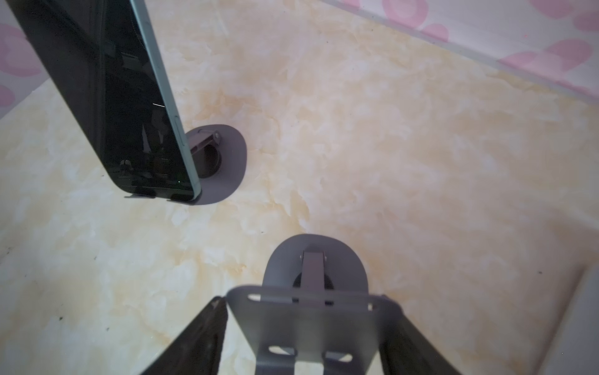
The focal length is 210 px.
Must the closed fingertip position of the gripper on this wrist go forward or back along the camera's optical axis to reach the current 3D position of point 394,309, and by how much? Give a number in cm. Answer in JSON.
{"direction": "back", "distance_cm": 2.6}

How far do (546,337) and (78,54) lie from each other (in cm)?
32.3

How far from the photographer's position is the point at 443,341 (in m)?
0.15

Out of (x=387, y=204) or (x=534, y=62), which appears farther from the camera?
(x=534, y=62)

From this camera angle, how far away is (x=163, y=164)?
0.456 feet

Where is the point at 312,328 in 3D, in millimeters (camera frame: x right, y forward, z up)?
(6, 80, -50)

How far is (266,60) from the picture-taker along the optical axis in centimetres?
25.0

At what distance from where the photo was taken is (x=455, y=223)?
0.17 meters

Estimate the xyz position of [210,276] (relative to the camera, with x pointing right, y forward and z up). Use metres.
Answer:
(-0.073, 0.177, -0.069)

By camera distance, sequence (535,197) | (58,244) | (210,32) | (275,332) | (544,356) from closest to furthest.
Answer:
(275,332) < (544,356) < (535,197) < (58,244) < (210,32)

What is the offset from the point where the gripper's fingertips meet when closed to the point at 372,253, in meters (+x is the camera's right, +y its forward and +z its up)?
(0.060, 0.074, 0.002)

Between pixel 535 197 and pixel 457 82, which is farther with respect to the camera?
pixel 457 82

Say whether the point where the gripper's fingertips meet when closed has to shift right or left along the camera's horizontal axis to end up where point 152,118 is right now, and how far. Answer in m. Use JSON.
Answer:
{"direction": "left", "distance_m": 0.084}

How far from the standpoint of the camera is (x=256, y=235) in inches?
7.26

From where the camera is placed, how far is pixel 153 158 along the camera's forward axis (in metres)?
0.14

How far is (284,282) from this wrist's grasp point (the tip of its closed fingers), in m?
0.08

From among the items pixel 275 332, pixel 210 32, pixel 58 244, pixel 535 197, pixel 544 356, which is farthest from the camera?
pixel 210 32

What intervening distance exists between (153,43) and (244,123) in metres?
0.12

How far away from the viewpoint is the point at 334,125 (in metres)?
0.21

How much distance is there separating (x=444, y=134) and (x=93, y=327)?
34.5 centimetres

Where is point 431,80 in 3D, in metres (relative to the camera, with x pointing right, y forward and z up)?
(0.139, 0.217, 0.104)

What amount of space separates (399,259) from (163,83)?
0.630 ft

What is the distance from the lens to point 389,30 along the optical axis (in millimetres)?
244

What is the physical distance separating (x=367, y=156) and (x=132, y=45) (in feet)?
0.58

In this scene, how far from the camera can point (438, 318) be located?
150 millimetres

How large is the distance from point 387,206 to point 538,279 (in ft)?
0.37
